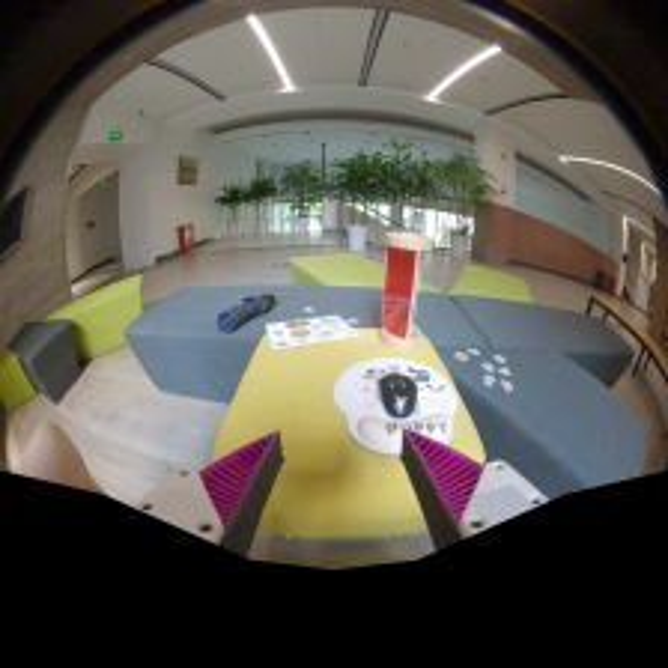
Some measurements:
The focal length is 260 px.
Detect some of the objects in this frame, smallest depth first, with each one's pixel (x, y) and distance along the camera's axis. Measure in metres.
1. black computer mouse: [398, 395], 0.399 m
2. white mouse pad: [356, 395], 0.449 m
3. green bench: [481, 281], 1.353 m
4. green bench: [332, 269], 1.389 m
5. green potted plant: [463, 180], 3.438 m
6. green potted plant: [359, 180], 3.545 m
7. framed picture: [189, 168], 4.190 m
8. red fire extinguisher box: [183, 234], 4.410 m
9. green potted plant: [260, 189], 5.457 m
10. green potted plant: [299, 183], 5.459 m
11. green potted plant: [234, 195], 5.488 m

